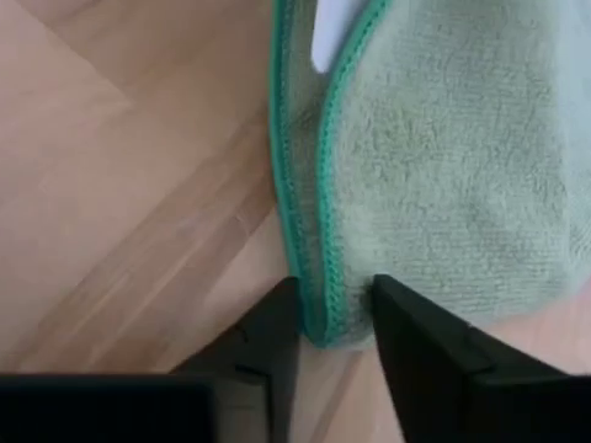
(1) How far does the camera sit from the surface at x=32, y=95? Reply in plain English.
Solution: Somewhere near 85 mm.
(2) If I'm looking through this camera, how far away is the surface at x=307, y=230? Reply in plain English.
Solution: Maybe 101 mm.
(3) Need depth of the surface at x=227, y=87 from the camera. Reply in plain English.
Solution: Looks like 110 mm.
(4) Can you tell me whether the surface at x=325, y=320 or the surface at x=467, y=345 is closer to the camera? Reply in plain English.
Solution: The surface at x=467, y=345, it seems.
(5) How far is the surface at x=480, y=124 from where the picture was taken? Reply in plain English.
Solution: It's about 140 mm away.
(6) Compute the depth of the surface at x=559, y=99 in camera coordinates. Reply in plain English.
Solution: About 161 mm.
